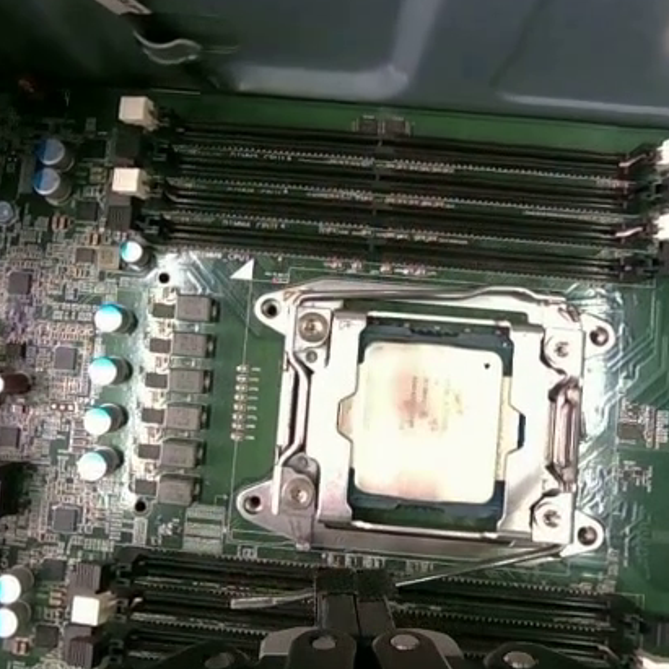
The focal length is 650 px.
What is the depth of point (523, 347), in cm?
17.7
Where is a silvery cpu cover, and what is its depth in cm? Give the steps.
Location: (321, 350)
Opposite edges: (279, 411), (579, 433)
Size in the image = sqrt((579 - 279)**2 + (433 - 411)**2) = 301 px
Real size ~ 8.3 cm
Depth = focal length * real size / size in the image = 650 * 8.3 / 301 = 17.9 cm
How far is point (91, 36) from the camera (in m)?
0.17
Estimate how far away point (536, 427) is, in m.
0.18
